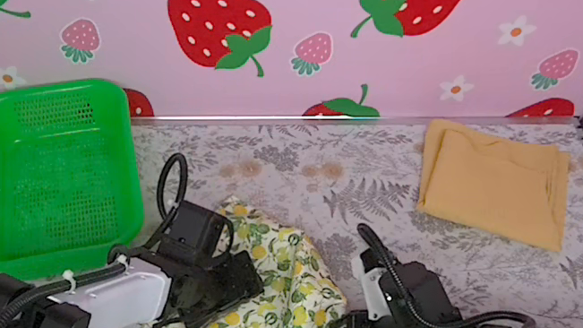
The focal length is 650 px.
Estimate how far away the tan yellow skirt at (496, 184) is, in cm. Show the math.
Real size ≈ 25.2 cm
Opposite edges: (423, 164), (568, 205)
Size in pixels = √((568 − 423)² + (205 − 164)²) = 151 px
Depth = focal length × real size / size in pixels = 650 × 25.2 / 151 = 108.5 cm
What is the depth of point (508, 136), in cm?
122.8
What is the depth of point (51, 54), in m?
1.16
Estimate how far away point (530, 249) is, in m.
1.06
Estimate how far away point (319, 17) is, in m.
1.11
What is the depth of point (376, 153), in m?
1.20
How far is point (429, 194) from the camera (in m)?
1.11
